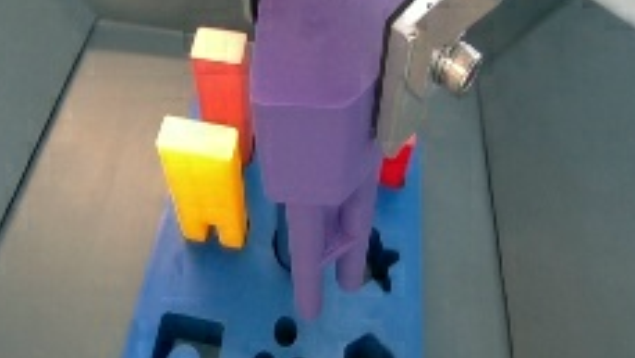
Operator: What does the yellow block @ column 201, row 162 measure lengthwise?
Robot: Looks like 0.091 m.
Operator: Estimate the camera's range to the yellow block @ column 201, row 162.
Robot: Roughly 0.296 m from the viewpoint.
